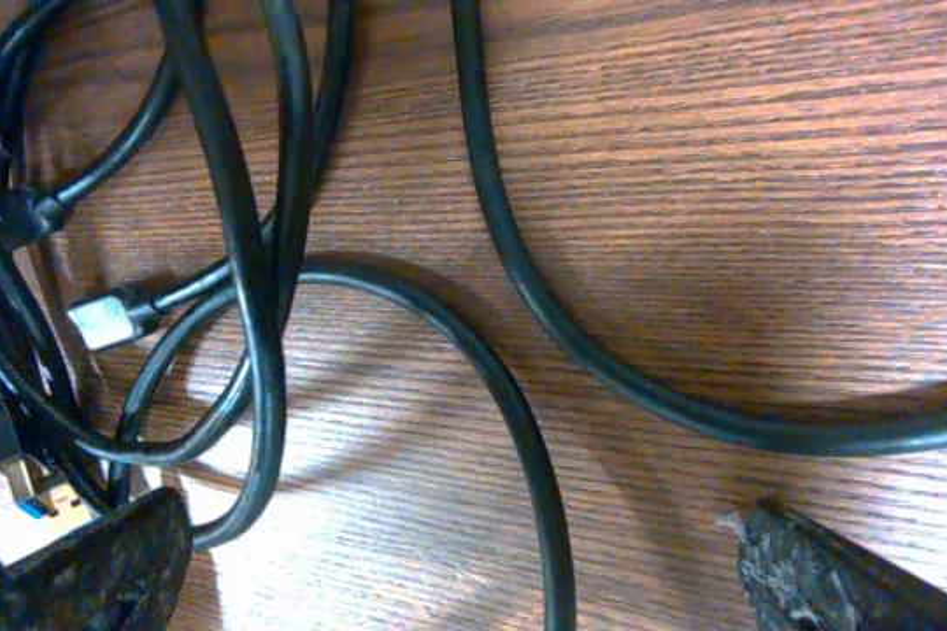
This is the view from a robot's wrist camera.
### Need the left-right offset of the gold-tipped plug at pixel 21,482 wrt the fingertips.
It comes to 0.128 m left.

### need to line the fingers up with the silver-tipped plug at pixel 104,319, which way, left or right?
Going by the photo, left.

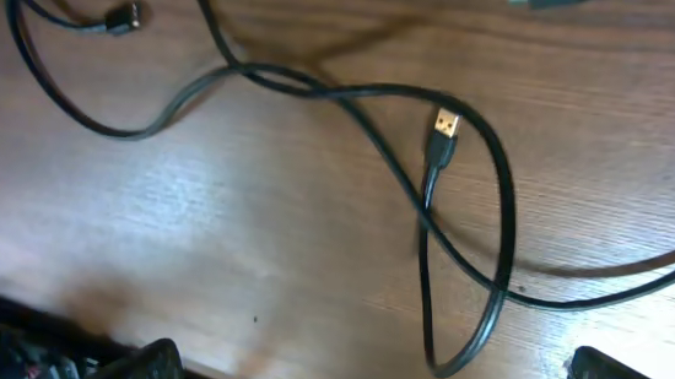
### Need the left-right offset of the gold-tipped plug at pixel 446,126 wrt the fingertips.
It comes to 0.035 m right.

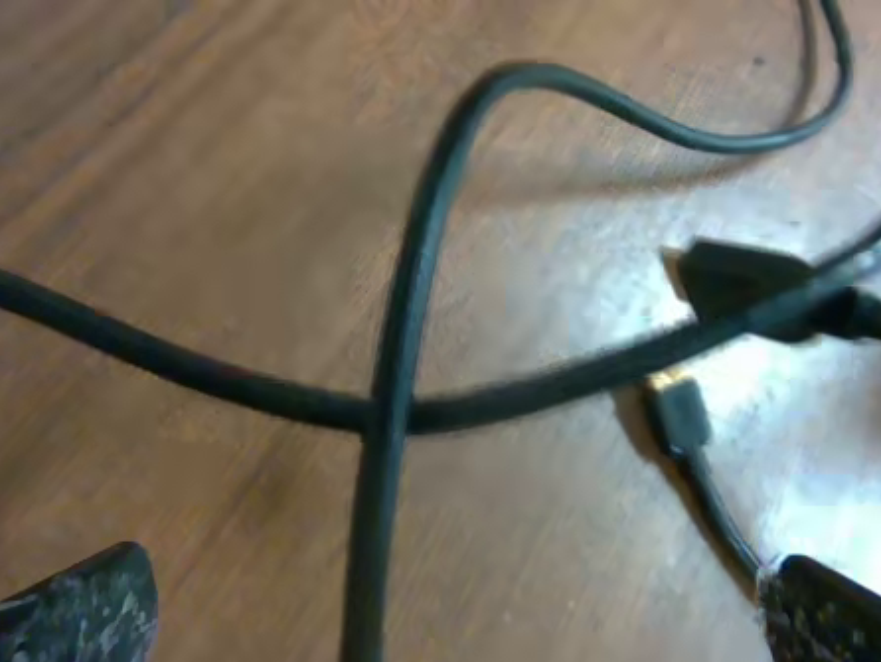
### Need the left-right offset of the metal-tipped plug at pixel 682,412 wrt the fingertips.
It comes to 0.060 m right.

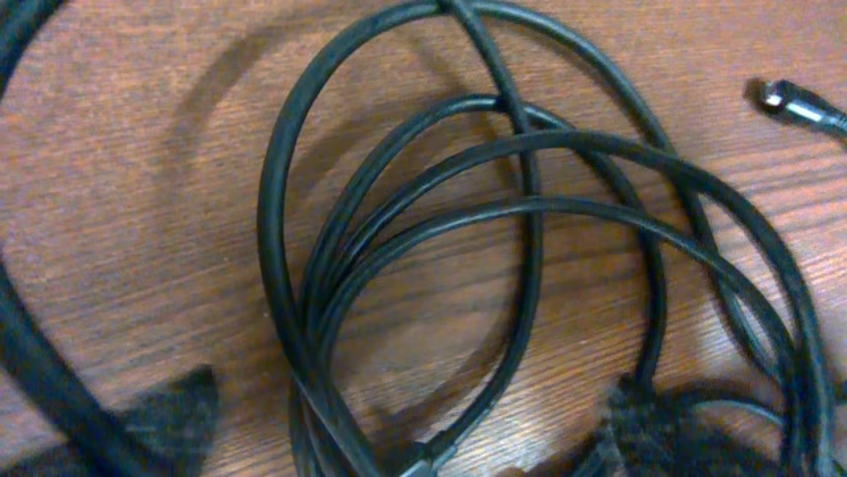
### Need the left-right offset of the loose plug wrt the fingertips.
It comes to 0.159 m right.

